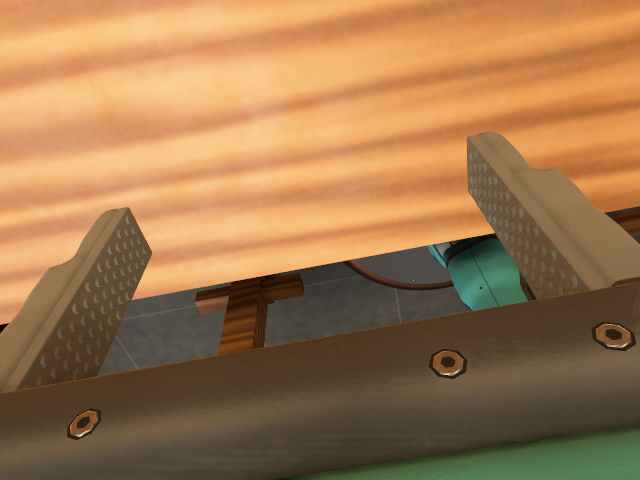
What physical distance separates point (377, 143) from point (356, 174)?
0.031m

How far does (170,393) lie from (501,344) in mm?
46

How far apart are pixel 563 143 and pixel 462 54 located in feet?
0.381

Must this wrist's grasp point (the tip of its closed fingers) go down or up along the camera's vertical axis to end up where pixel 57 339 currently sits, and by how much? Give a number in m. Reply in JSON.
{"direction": "down", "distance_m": 0.037}

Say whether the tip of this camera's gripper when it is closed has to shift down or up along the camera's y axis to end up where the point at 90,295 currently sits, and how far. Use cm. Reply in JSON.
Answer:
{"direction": "down", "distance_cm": 2.9}

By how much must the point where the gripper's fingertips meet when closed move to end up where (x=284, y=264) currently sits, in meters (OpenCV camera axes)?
(-0.026, 0.037, 0.272)

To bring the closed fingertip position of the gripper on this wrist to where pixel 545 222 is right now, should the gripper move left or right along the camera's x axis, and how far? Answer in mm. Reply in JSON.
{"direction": "right", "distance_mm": 56}

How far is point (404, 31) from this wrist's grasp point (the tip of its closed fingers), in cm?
21.6

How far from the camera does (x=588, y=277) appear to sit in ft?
0.275

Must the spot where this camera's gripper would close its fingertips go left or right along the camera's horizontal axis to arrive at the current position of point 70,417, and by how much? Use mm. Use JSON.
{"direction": "left", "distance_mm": 28}

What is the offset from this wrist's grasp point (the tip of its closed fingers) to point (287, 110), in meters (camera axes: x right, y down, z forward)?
(-0.017, -0.083, 0.189)

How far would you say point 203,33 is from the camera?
0.309 metres

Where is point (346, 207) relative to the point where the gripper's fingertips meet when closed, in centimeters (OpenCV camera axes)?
(3.0, -1.4, 23.9)

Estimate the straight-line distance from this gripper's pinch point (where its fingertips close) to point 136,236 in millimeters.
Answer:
56

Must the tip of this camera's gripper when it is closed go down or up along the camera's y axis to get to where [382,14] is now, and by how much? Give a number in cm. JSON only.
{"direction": "up", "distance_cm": 13.8}

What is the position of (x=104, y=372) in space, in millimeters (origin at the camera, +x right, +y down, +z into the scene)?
(-980, 602, 2066)

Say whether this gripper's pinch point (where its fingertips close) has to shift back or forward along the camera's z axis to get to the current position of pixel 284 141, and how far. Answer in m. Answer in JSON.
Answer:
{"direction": "forward", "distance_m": 0.203}

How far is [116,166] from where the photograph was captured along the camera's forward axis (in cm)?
36.2

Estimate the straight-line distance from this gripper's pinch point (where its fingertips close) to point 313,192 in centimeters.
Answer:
23.1

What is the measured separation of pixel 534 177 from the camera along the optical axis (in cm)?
11.3
